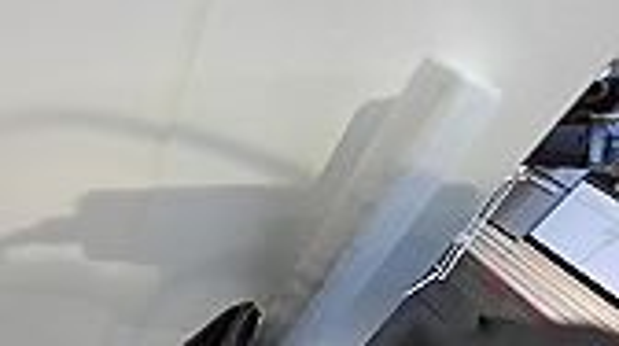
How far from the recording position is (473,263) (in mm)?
2675

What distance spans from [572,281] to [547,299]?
784mm

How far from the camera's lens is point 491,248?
3083 millimetres

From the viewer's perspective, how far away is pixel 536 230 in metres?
3.373

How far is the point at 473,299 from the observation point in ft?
7.226

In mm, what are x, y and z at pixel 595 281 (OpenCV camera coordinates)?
(2645, 906, 2987)

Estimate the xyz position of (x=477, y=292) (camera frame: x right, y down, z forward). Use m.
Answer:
(1.212, 0.776, 2.312)

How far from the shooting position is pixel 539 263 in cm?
322.2

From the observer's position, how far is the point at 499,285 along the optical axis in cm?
254.2

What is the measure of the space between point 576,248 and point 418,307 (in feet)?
7.600

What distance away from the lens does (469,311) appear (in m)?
2.072

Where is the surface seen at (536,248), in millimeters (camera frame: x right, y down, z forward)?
(2406, 689, 3415)

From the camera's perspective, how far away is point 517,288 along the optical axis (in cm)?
259.7

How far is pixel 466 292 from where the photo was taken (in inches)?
88.62
